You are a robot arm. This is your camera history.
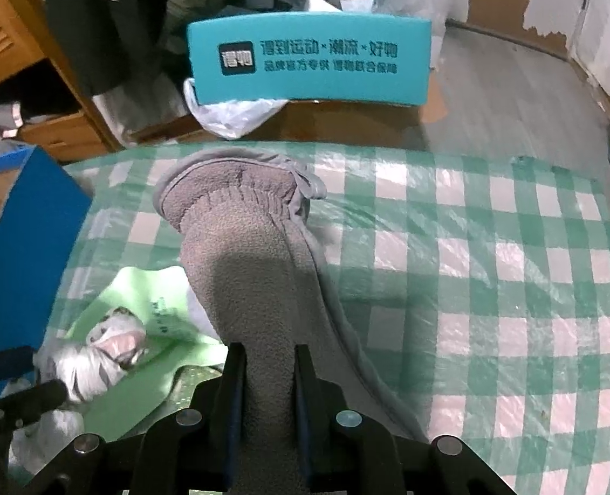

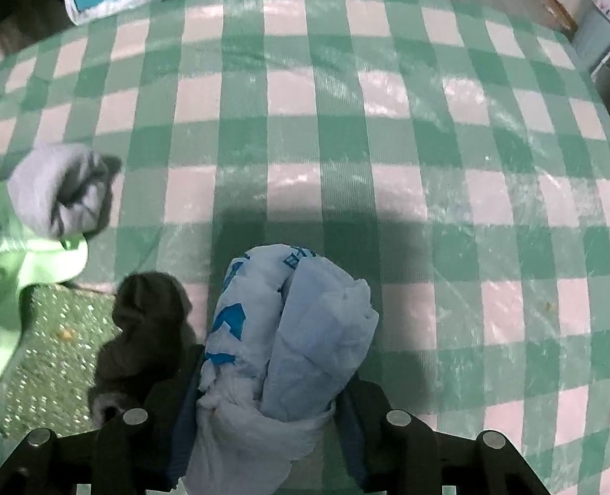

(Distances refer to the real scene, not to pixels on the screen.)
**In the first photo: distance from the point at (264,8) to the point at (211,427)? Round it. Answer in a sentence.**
The distance is about 0.51 m.

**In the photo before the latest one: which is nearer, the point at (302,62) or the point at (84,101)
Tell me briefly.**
The point at (302,62), by the look of it.

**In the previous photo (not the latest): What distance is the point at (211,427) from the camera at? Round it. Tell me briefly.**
0.07 m or so.

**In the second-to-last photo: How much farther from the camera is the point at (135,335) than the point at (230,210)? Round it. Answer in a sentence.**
That's about 0.02 m.

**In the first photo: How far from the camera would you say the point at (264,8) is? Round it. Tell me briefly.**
0.40 m from the camera.

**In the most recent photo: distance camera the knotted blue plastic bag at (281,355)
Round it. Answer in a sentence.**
I'd say 0.08 m.

